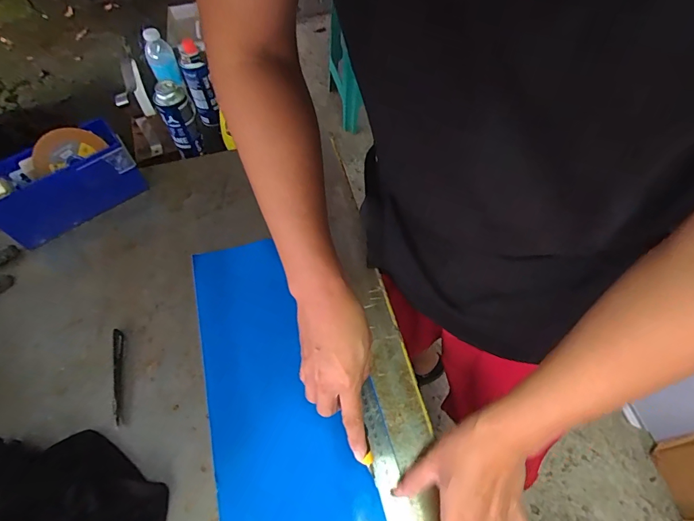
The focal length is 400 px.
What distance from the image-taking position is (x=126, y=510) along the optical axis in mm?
419

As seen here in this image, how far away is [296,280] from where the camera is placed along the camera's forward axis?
0.40 m

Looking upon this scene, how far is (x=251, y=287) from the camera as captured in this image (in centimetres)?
57.5

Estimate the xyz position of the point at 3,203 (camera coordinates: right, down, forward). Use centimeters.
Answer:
(-47.9, -7.8, 54.7)

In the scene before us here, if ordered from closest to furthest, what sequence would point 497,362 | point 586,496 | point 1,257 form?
point 497,362, point 1,257, point 586,496

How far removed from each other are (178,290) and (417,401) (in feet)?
1.21

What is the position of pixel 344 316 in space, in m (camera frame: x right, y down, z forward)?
(-0.003, 0.055, 0.393)

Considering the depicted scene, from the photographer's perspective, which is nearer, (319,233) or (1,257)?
(319,233)

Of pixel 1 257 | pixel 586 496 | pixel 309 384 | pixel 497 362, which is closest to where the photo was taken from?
pixel 309 384

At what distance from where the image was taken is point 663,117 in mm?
245

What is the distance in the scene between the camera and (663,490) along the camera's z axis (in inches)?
41.83

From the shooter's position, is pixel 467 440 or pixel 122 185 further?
pixel 122 185

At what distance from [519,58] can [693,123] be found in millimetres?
121

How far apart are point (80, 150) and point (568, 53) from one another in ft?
2.04

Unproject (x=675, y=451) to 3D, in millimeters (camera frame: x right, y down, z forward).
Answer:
(833, 485, 1034)

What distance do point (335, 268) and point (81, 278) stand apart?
46.1 centimetres

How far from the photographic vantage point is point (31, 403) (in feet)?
1.61

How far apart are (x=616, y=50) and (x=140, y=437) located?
579 millimetres

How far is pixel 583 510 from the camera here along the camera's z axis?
1064 millimetres

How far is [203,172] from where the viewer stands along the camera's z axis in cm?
69.5

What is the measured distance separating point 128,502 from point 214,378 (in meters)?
0.15

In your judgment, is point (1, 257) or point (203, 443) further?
point (1, 257)

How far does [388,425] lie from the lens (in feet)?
1.56
